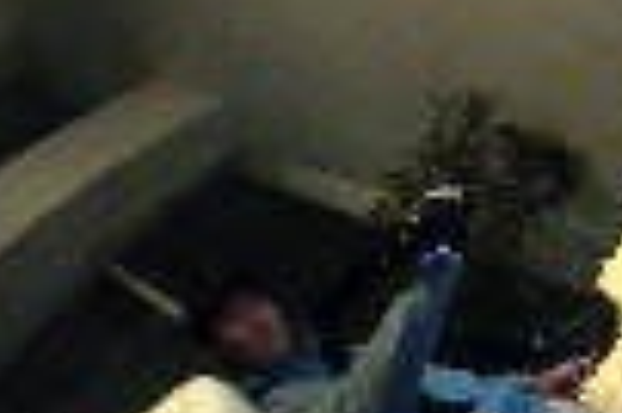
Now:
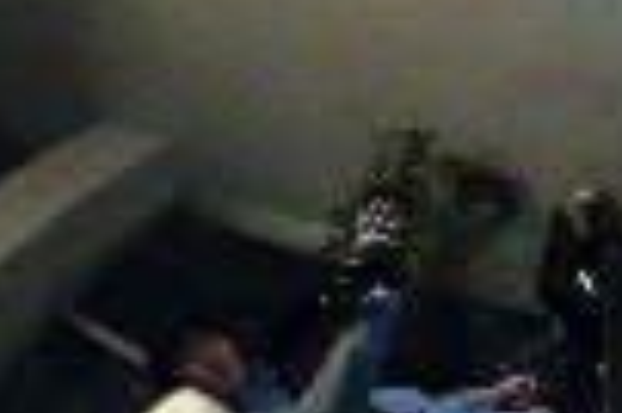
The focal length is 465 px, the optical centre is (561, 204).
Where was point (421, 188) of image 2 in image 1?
[477, 155]
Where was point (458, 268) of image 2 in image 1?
[514, 241]
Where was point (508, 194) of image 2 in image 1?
[565, 167]
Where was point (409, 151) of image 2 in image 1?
[466, 116]
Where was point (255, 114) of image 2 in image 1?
[309, 74]
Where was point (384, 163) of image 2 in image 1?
[440, 128]
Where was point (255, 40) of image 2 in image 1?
out of view
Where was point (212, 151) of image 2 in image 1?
[264, 110]
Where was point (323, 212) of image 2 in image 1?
[376, 175]
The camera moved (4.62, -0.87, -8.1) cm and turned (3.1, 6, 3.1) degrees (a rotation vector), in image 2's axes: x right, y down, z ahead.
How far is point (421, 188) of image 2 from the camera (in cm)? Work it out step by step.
Same point in image 1: (477, 155)
Lens distortion: small
Corrected for the turn = (477, 155) rotated by (-3.1, -6, -3.1) degrees = (424, 185)
Parallax in x = 424 - 421 = 3 px, too small to triangulate
Estimated depth ≈ 218.2 cm
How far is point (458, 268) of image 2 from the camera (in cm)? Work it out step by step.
Same point in image 1: (514, 241)
Lens distortion: small
Corrected for the turn = (514, 241) rotated by (-3.1, -6, -3.1) degrees = (466, 271)
Parallax in x = 466 - 458 = 8 px, too small to triangulate
Estimated depth ≈ 257.2 cm
